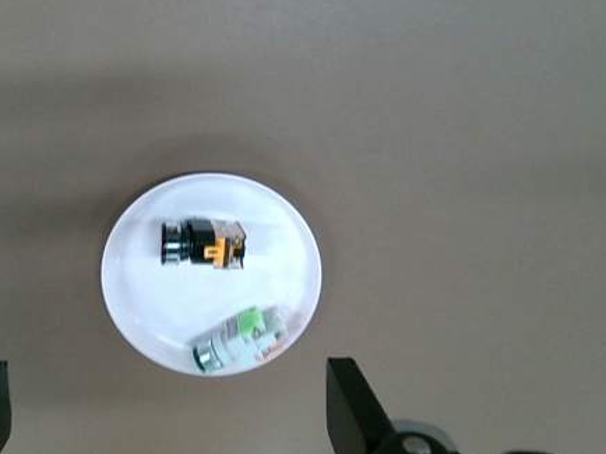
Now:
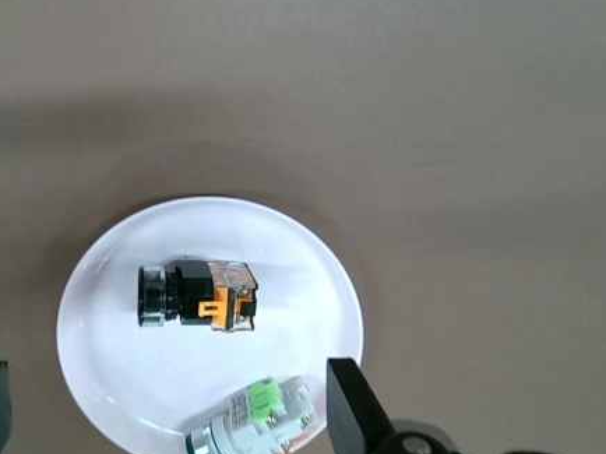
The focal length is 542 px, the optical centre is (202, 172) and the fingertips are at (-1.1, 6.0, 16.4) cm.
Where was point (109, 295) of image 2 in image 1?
[139, 244]
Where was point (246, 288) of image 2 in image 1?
[238, 238]
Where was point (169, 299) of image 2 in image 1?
[183, 246]
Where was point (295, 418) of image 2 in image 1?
[272, 332]
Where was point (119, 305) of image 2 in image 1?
[147, 251]
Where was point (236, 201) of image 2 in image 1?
[233, 177]
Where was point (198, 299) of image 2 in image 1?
[204, 245]
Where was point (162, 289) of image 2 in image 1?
[178, 239]
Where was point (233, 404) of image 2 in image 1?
[228, 325]
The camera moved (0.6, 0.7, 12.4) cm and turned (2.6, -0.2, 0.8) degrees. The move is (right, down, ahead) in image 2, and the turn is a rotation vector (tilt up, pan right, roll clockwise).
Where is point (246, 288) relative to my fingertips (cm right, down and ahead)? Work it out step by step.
Same point in image 1: (238, 238)
Lens distortion: small
Without the rotation = (238, 238) rotated by (-2.6, 0.2, -0.8) degrees = (241, 263)
Parallax in y = 263 - 288 = -25 px
Pixels from centre = 263 - 172 = 91 px
Depth = (focal length * move down - pixels from centre * move ahead) / parallax = (542 * 0.7 - 91 * 12.4) / (-25) = (379.4 - 1128.4) / (-25) = -749 / (-25) = 30.0 cm
Right of the camera = (x - centre x) * depth / focal length = (246 - 202) * 30.0 / 542 = 2.4 cm
Down from the camera = (y - centre y) * depth / focal length = (288 - 172) * 30.0 / 542 = 6.4 cm
From the fingertips = (right, down, depth) - fingertips = (2.4, 6.4, 30.0) - (-1.1, 6.0, 16.4) = (3.5, 0.4, 13.6) cm
If I closed now, would that point be between the fingertips? no
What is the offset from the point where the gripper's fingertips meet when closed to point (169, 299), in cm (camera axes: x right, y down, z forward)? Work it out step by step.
Same point in image 1: (183, 246)
Lens distortion: small
Without the rotation = (183, 246) rotated by (-2.6, 0.2, -0.8) degrees = (186, 271)
Parallax in y = 271 - 299 = -28 px
Pixels from centre = 271 - 172 = 99 px
Depth = (focal length * move down - pixels from centre * move ahead) / parallax = (542 * 0.7 - 99 * 12.4) / (-28) = (379.4 - 1227.6) / (-28) = -848.2 / (-28) = 30.3 cm
Right of the camera = (x - centre x) * depth / focal length = (169 - 202) * 30.3 / 542 = -1.8 cm
Down from the camera = (y - centre y) * depth / focal length = (299 - 172) * 30.3 / 542 = 7.1 cm
From the fingertips = (right, down, depth) - fingertips = (-1.8, 7.1, 30.3) - (-1.1, 6.0, 16.4) = (-0.7, 1.1, 13.9) cm
If I closed now, would that point be between the fingertips? no
